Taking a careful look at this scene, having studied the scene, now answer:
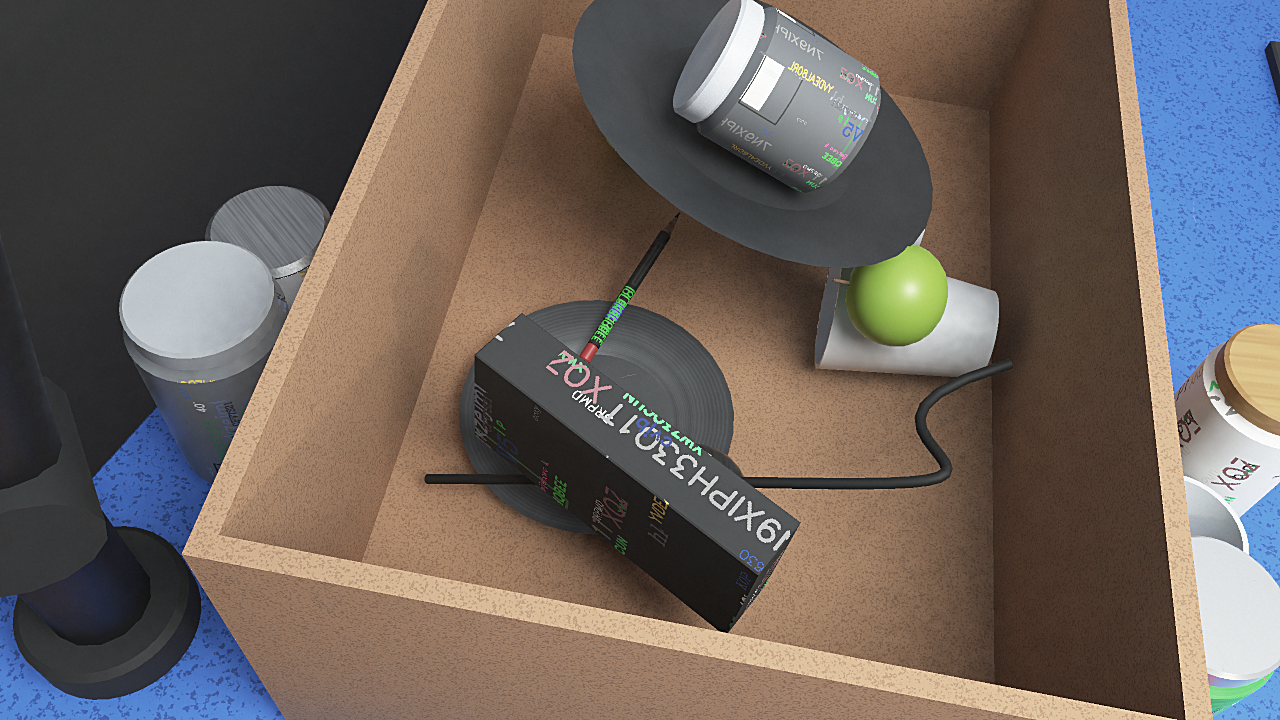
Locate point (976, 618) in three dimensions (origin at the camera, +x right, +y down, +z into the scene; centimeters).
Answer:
(20.3, 15.6, 67.6)

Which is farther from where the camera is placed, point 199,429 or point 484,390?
point 199,429

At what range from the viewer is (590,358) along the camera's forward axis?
750 millimetres

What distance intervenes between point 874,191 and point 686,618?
284 mm

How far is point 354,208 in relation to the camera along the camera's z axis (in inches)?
21.24

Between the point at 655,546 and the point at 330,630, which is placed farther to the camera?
the point at 655,546

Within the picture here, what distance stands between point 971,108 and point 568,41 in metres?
0.341

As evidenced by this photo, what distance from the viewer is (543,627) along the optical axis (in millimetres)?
432

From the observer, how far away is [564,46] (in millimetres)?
940

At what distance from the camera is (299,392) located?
504 millimetres

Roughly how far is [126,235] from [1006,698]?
77.2cm

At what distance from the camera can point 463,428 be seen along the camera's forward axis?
0.709 metres

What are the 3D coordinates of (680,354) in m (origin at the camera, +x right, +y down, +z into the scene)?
(0.027, -0.004, 0.756)

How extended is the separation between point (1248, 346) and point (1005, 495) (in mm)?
162

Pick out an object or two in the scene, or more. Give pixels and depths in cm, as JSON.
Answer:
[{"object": "box", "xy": [627, 473], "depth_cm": 54.2}]

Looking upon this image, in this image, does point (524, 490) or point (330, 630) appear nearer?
point (330, 630)

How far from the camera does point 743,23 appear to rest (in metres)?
0.593

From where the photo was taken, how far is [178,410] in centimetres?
61.5
